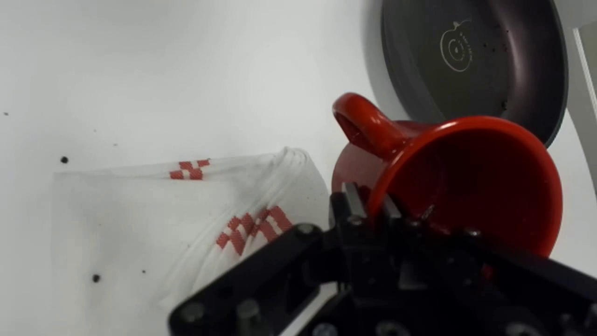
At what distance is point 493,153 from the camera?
177 mm

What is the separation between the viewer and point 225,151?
0.958ft

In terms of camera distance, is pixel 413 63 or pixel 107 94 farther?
pixel 413 63

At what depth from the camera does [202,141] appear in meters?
0.282

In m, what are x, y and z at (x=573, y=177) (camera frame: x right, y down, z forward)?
(0.440, 0.014, 0.550)

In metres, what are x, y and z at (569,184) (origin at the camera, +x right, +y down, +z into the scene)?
(0.430, 0.025, 0.544)

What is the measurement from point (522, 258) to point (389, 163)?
0.057m

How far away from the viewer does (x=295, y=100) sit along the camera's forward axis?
1.083ft

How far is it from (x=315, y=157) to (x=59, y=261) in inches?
8.48

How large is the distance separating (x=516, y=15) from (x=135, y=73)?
513 millimetres

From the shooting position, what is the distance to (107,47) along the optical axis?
259mm

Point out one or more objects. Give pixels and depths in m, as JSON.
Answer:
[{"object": "mug", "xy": [471, 177], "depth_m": 0.202}]

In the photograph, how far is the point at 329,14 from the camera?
0.358m

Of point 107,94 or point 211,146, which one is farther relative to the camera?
point 211,146

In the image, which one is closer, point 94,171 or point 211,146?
point 94,171

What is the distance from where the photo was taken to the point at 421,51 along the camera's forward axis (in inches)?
16.22

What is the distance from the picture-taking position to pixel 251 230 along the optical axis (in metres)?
0.258

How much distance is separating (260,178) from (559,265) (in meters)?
0.215
